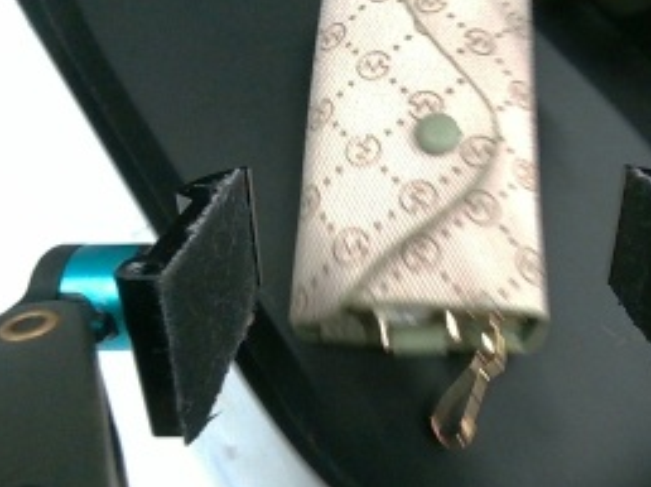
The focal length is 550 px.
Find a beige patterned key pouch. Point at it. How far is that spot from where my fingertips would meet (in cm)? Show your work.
Where the fingertips would meet: pixel (433, 266), depth ≈ 11.2 cm
Beige patterned key pouch: pixel (420, 253), depth ≈ 11.9 cm
Ahead = object depth − fingertip depth = 11.9 − 11.2 = 0.7 cm
Right of the fingertips ≈ -0.2 cm
Down from the fingertips ≈ -0.2 cm
Total distance = √(ahead² + right² + down²) = √(0.7² + (-0.2)² + (-0.2)²) = 0.8 cm
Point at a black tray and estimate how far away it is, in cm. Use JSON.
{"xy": [172, 13], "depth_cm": 17.7}
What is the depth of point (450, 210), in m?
0.122
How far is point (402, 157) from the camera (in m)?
0.125
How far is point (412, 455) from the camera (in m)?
0.131
